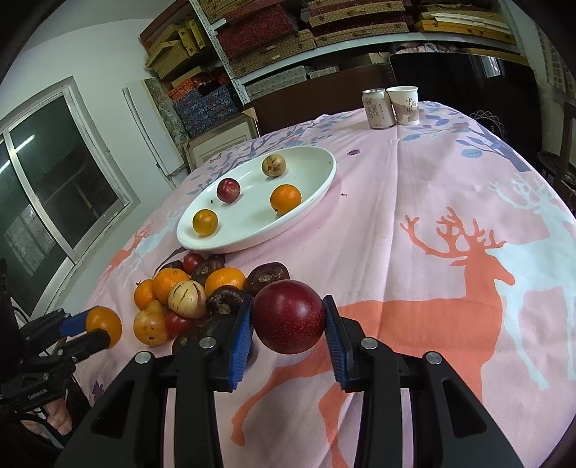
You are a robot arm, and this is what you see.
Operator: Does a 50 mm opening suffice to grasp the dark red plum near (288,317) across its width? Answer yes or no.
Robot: Yes
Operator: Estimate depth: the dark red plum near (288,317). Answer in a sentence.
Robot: In camera coordinates, the dark red plum near (288,317) has a depth of 9.5 cm.
